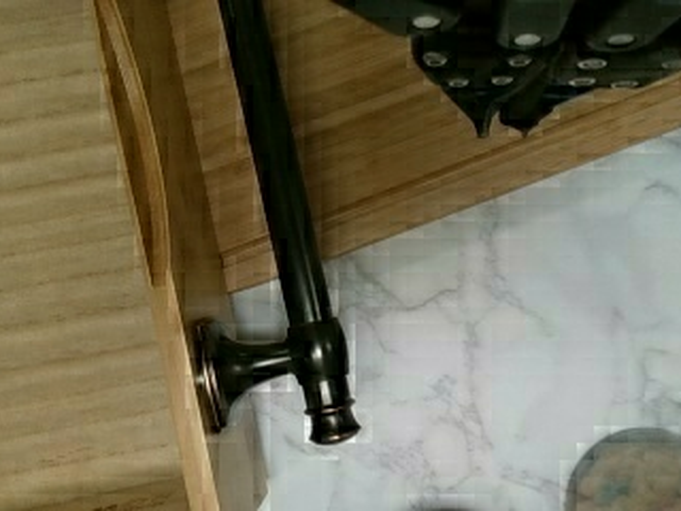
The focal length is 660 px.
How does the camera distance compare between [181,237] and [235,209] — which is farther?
[235,209]

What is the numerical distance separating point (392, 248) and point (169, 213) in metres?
0.136

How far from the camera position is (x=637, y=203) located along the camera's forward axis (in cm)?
37.7

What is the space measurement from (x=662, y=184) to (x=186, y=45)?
11.51 inches

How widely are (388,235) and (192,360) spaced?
0.472 feet

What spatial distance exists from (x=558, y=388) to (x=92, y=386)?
268 mm

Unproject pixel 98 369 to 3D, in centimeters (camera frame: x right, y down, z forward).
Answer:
(-13.8, 6.5, 38.7)

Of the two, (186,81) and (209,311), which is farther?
(186,81)

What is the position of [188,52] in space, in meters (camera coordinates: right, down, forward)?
(-0.090, -0.120, 0.393)

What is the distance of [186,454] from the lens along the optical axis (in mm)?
286

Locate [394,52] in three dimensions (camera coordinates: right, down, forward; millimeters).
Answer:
(32, -119, 384)

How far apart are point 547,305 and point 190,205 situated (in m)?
0.209

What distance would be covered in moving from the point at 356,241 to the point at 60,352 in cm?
18.2

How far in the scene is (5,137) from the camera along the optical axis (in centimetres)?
39.4

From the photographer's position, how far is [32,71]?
0.394m

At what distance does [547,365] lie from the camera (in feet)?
1.234

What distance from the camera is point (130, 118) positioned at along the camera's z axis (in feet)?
0.992

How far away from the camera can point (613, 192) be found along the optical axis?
0.378 m

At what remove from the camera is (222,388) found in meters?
0.300

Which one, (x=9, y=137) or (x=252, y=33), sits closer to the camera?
(x=252, y=33)

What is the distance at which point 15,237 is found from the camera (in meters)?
0.392
